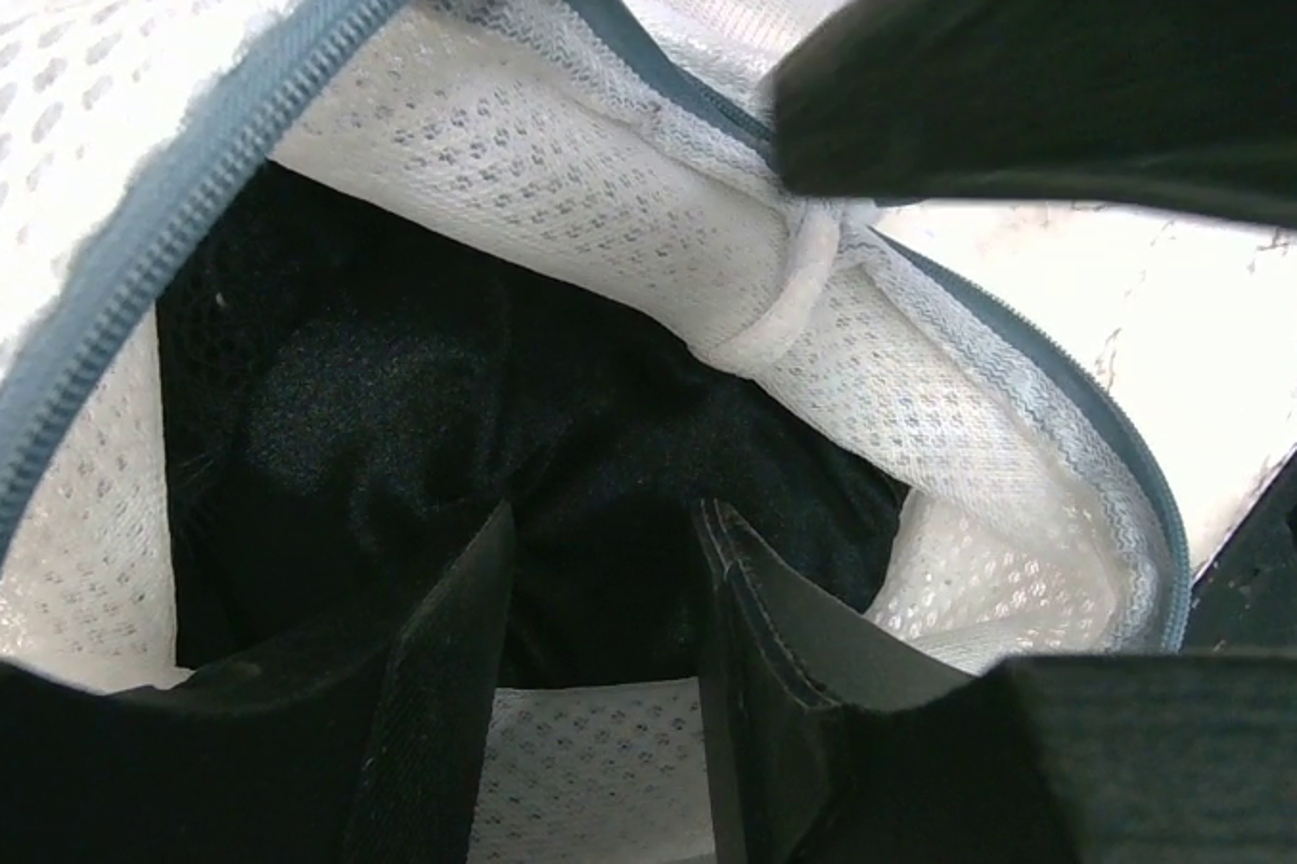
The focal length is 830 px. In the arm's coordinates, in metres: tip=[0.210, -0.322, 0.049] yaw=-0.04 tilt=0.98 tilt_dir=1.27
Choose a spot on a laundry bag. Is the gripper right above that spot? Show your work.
Laundry bag: pixel (504, 92)
Where the gripper would land: (588, 515)
Error right in the picture ≈ -0.025 m
Error up in the picture ≈ 0.062 m
Picture right, in the arm's axes = (cos(yaw), sin(yaw)) = (cos(-0.04), sin(-0.04)) = (0.999, -0.040)
Picture up, in the arm's axes = (-sin(yaw), cos(yaw)) = (0.040, 0.999)
Move = error right × picture right + error up × picture up = -0.025 × (0.999, -0.040) + 0.062 × (0.040, 0.999) = (-0.022, 0.063) m
Goal = tip + move = (0.210, -0.322) + (-0.022, 0.063) = (0.188, -0.259) m
Distance to move = √((-0.022)² + 0.063²) = 0.067 m
Lined up (within 0.02 m)? 0.067 ≥ 0.02, so no
